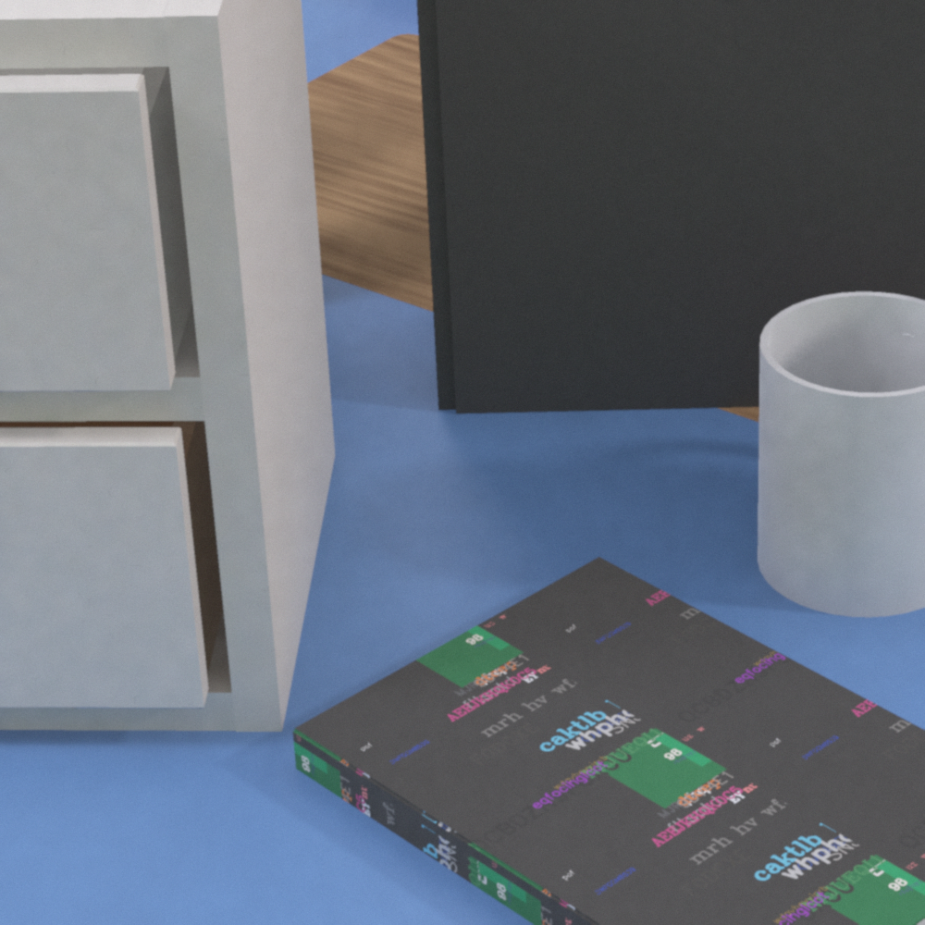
Q1. So how far away from us is the spot at pixel (619,810) in this picture in m? No need to be exact.
A1. 1.03 m.

Q2. Let me know the depth of the spot at pixel (303,472). Use m. No need to be exact.
A2. 1.17 m.

Q3. Range to the spot at pixel (22,686) in m? No need to be exact.
A3. 1.09 m.

Q4. Give me the range from the camera to the spot at pixel (575,516). Use m. No need to be exact.
A4. 1.23 m.

